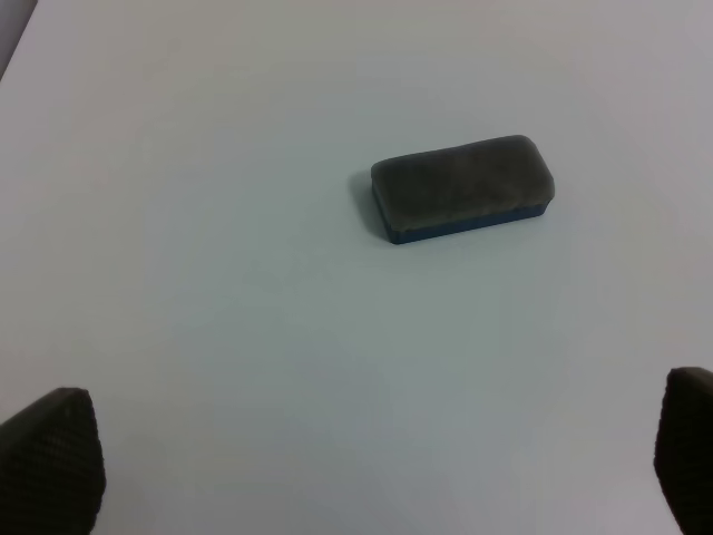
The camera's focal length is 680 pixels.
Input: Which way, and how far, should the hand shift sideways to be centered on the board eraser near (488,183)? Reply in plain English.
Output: Roughly 8.2 cm right for the board eraser near (488,183).
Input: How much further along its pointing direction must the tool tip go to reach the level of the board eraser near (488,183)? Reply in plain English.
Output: Approximately 32.0 cm.
